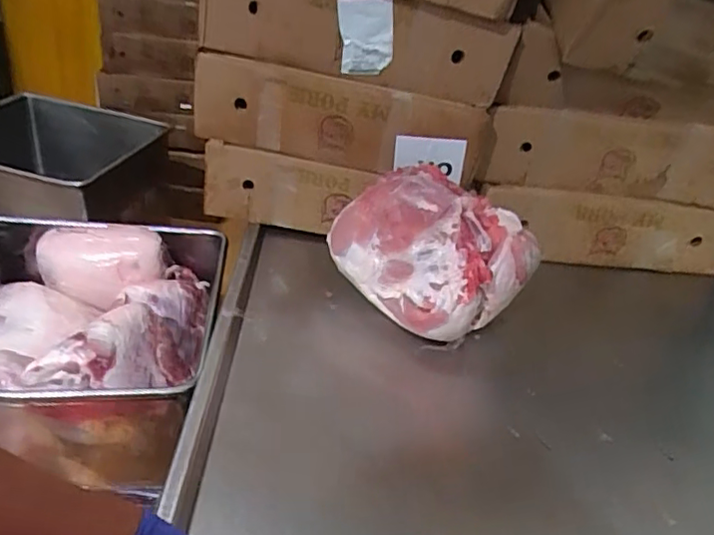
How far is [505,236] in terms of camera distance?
98.5cm

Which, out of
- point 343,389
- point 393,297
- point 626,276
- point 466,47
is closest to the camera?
point 393,297

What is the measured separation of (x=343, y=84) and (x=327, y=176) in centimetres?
20.3

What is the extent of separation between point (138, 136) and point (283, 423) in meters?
1.487

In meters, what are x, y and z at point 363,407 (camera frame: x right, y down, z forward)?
(0.013, 0.292, 1.202)

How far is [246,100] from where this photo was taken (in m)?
1.141

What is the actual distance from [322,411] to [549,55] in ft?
2.769

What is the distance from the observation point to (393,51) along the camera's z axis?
108.8 centimetres

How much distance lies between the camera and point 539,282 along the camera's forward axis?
1392 millimetres

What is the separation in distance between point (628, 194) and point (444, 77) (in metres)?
0.461

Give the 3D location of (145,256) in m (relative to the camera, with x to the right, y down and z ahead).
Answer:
(-0.537, -0.029, 1.454)

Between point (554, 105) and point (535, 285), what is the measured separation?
421mm

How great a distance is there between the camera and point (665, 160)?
1191 millimetres

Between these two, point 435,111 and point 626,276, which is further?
point 626,276

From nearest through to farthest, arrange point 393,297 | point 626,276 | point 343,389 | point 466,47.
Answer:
point 393,297
point 466,47
point 343,389
point 626,276

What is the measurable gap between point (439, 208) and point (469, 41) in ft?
1.030

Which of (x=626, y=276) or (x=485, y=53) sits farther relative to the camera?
(x=626, y=276)

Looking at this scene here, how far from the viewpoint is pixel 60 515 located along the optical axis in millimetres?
427

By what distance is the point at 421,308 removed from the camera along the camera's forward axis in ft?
3.145

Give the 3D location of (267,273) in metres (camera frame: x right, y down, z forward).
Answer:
(-0.198, 0.015, 1.286)

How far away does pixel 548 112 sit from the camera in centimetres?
118.1

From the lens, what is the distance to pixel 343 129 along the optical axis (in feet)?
3.830
